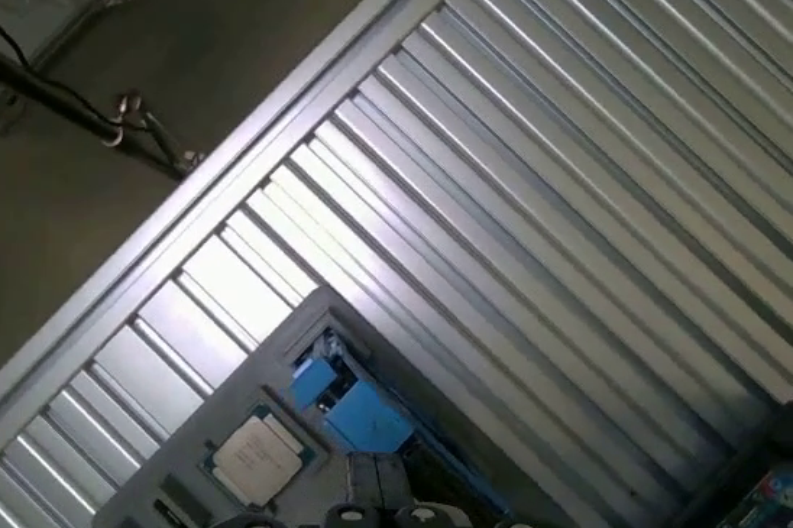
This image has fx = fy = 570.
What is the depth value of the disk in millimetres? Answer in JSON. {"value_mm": 192}
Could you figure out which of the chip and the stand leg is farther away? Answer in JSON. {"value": "stand leg"}
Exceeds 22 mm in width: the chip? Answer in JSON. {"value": true}
